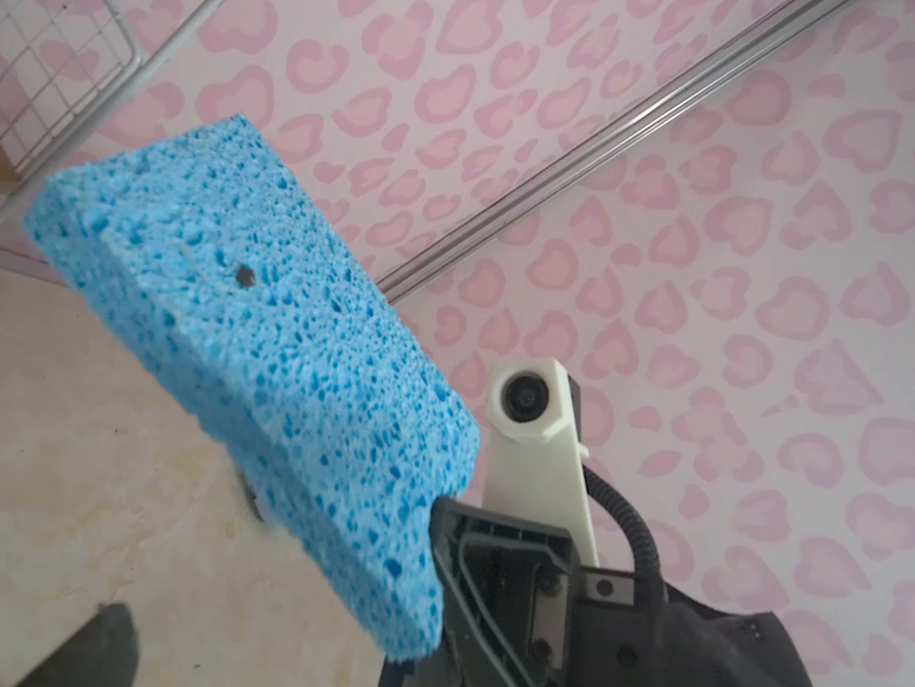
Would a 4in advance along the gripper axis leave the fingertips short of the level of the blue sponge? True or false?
False.
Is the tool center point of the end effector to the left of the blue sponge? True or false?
False.
